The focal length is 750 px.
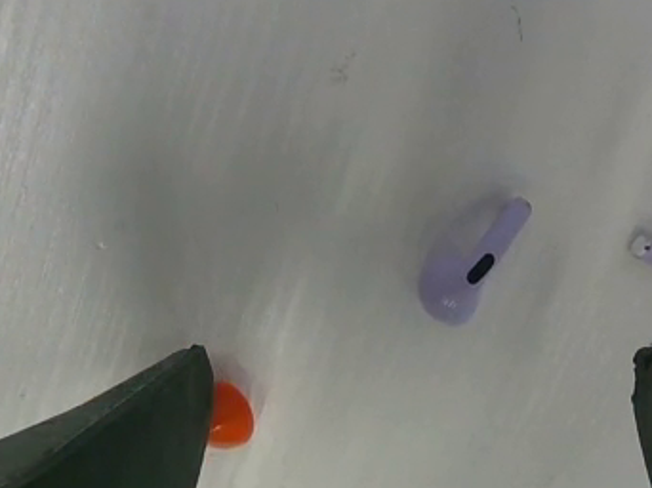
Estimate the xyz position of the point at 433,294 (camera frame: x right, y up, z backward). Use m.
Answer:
(0.024, -0.011, -0.167)

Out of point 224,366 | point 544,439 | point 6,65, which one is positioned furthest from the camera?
point 544,439

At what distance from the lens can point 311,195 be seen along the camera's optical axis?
0.519 ft

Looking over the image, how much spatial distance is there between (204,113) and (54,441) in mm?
72

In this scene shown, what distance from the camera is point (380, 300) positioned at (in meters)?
0.167

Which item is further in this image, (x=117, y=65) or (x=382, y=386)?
(x=382, y=386)

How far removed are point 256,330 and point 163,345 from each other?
1.9cm

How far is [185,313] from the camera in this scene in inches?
6.33

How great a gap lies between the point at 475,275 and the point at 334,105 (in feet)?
0.152

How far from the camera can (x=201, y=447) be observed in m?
0.145

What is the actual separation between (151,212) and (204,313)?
0.024 m

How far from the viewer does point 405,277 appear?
167 mm

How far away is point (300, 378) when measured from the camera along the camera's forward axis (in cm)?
16.9

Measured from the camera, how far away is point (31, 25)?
0.463 feet

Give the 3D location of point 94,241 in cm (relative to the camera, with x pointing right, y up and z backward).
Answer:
(-4.5, 0.0, -15.4)

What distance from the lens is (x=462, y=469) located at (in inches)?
7.25

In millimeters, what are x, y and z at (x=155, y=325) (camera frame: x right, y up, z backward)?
(-35, -17, -160)

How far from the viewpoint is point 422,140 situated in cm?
15.9

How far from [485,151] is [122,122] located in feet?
0.243

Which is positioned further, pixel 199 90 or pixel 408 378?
pixel 408 378

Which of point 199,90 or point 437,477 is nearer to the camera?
point 199,90

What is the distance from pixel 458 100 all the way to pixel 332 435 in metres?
0.082

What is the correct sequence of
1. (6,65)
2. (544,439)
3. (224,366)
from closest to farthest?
(6,65), (224,366), (544,439)
